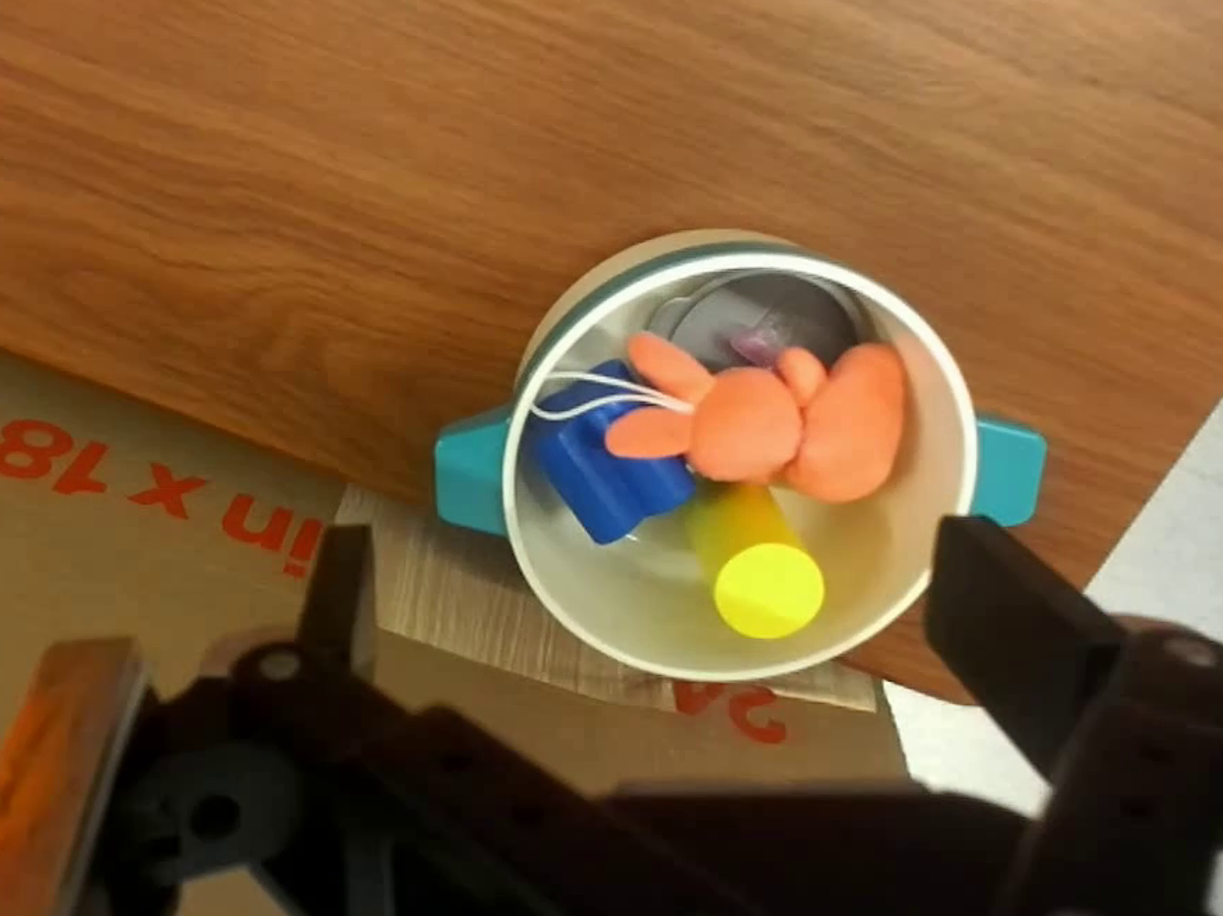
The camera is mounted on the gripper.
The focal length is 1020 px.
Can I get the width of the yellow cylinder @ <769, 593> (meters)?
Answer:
about 0.028 meters
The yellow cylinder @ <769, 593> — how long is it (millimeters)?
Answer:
about 47 millimeters
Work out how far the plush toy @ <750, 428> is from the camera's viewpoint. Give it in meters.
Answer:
about 0.288 meters
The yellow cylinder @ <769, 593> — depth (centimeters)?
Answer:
about 27.8 centimeters
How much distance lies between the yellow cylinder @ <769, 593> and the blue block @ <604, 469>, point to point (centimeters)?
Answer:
about 5.7 centimeters
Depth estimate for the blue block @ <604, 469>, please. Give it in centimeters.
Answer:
about 29.8 centimeters
